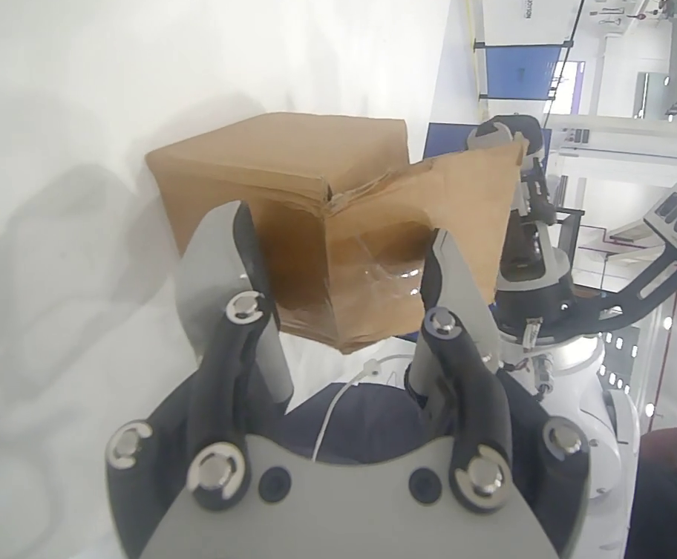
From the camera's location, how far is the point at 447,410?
8.1cm

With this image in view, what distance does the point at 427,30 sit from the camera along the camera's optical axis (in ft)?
1.41

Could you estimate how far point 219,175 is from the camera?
0.12 meters

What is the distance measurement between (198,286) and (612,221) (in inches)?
299.64

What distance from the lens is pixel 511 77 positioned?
4361 millimetres

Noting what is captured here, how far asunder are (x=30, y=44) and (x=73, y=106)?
20 millimetres

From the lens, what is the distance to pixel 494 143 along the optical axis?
165mm

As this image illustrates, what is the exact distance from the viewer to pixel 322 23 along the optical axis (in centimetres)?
21.7

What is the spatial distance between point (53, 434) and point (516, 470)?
148mm

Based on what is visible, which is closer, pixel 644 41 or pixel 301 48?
pixel 301 48

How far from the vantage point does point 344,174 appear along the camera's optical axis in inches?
4.44

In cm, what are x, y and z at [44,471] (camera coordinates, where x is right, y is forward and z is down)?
(-10.3, 12.9, 6.8)

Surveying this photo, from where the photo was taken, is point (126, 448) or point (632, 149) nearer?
point (126, 448)

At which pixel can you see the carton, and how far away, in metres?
(279, 160), 0.119 metres

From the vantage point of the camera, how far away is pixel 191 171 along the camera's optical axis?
0.411 feet

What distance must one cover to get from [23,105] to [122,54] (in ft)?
0.12

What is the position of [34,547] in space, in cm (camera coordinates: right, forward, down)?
(-10.9, 13.1, 9.7)

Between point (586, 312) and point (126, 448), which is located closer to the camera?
point (126, 448)
